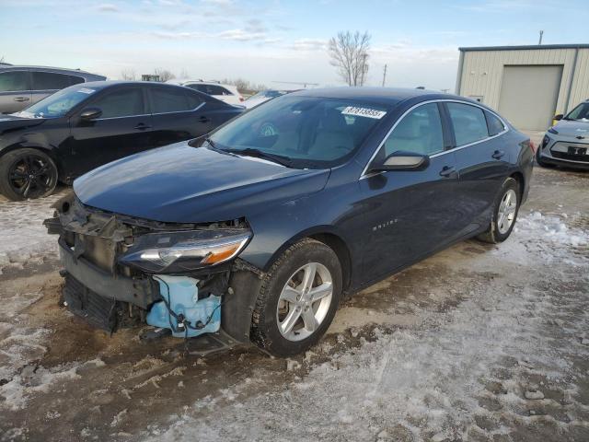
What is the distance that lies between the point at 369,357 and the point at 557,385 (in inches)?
43.1

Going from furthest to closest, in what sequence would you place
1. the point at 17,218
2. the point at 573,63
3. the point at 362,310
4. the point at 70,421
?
the point at 573,63 → the point at 17,218 → the point at 362,310 → the point at 70,421

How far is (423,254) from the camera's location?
403cm

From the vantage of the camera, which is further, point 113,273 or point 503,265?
point 503,265

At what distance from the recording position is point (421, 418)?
254 cm

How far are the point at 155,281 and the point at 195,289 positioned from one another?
216 mm

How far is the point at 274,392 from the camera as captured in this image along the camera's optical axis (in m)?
2.72

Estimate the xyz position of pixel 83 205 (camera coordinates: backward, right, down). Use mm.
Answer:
(-3014, -1304, -94)

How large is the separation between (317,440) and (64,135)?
577 cm

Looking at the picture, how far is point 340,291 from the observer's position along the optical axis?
3225 mm

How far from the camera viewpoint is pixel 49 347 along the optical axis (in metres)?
3.08

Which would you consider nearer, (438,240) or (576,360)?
(576,360)

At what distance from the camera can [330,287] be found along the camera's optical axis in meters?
3.13

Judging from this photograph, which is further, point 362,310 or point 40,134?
point 40,134

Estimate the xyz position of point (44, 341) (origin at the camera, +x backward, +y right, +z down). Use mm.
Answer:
(-3152, -1613, 775)

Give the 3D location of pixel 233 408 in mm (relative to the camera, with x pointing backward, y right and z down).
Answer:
(-2588, -324, 993)

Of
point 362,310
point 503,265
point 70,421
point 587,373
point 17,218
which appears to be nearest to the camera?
point 70,421

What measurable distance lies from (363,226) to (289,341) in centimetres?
90

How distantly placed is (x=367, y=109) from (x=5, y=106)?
919 centimetres

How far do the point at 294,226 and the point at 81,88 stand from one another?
5774 mm

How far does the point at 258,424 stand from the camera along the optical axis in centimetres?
248

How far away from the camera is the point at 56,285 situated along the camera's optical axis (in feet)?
13.0

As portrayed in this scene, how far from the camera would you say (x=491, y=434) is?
2.45m
